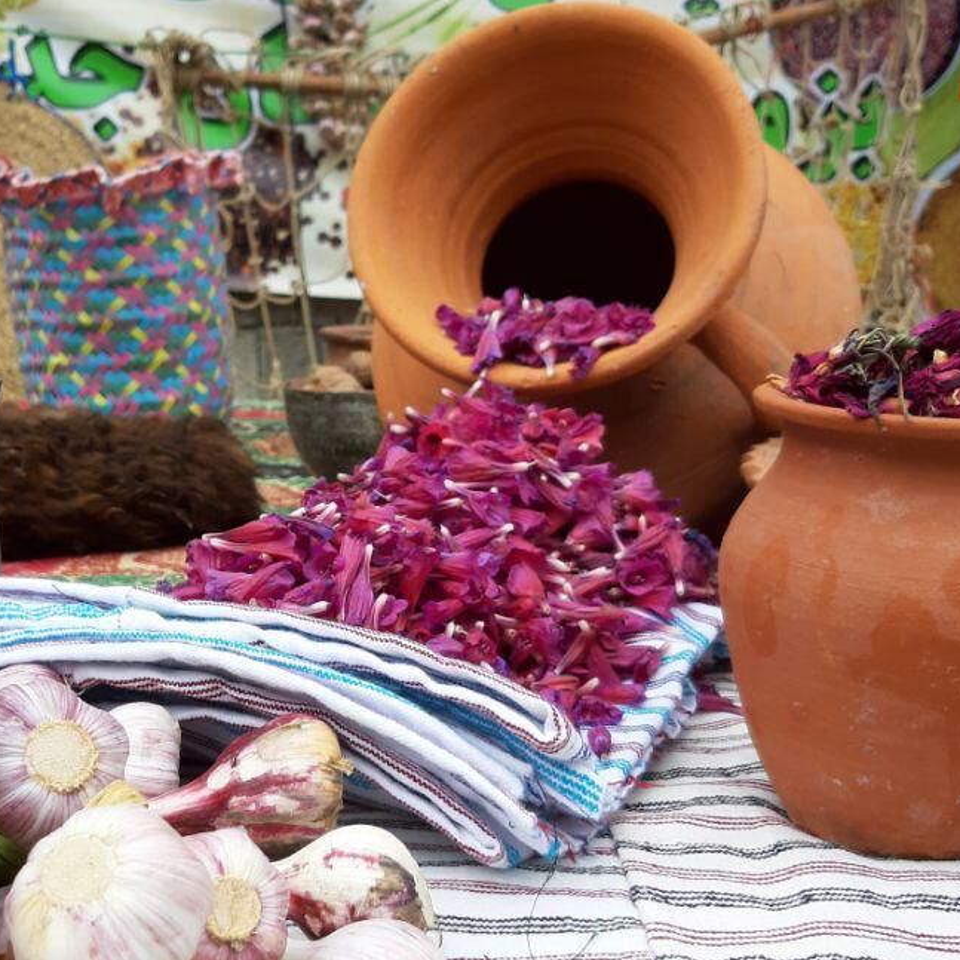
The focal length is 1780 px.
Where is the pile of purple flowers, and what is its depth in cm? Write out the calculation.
Location: (482, 551)
Edges: (190, 543), (715, 577)
Size in the image = √((715 - 190)² + (577 - 543)²) = 526 px
Physical size ≈ 25.8 cm
Depth = focal length × physical size / size in the image = 1780 × 25.8 / 526 = 87.3 cm
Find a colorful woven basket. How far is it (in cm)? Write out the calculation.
Location: (119, 284)
Edges: (73, 172), (169, 411)
Size in the image = √((169 - 73)² + (411 - 172)²) = 258 px
Physical size ≈ 21.1 cm
Depth = focal length × physical size / size in the image = 1780 × 21.1 / 258 = 145.6 cm
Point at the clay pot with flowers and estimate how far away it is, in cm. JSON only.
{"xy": [931, 579], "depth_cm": 71.3}
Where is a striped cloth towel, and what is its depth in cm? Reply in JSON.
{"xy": [327, 674], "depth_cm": 75.1}
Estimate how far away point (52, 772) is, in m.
0.605
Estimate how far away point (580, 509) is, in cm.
91.6
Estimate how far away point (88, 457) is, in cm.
129.0
